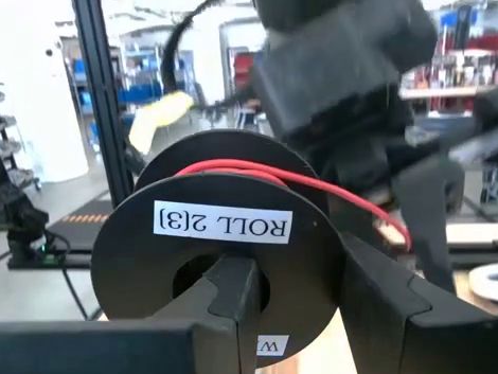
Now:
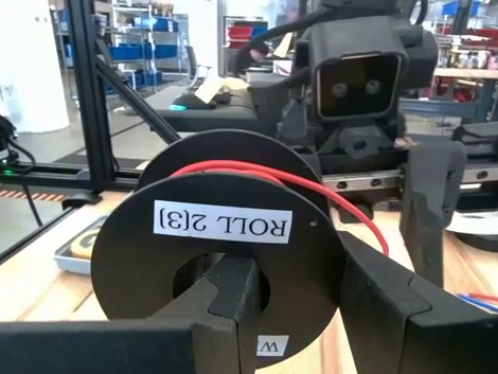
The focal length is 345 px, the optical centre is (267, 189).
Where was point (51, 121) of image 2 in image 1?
[71, 169]
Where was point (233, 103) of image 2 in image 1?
hidden
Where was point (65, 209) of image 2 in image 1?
hidden
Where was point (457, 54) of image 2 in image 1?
[462, 73]
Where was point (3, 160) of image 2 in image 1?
[42, 247]
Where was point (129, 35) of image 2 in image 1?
[139, 78]
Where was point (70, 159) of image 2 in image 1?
[93, 207]
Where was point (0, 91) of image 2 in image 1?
[23, 146]
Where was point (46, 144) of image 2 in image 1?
[68, 193]
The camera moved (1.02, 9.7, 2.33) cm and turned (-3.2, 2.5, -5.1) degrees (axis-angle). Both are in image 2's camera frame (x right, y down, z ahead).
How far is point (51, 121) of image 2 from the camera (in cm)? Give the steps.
In image 1: (71, 169)
Lens distortion: small
With the camera's turn undone = (71, 169) rotated by (3.2, -2.5, 5.1) degrees = (53, 130)
Shift in y = 130 - 121 = 9 px, too small to triangulate
Estimated depth: about 364.8 cm
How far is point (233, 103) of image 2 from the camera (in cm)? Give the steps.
In image 1: hidden, so can't triangulate
Estimated depth: about 103.5 cm
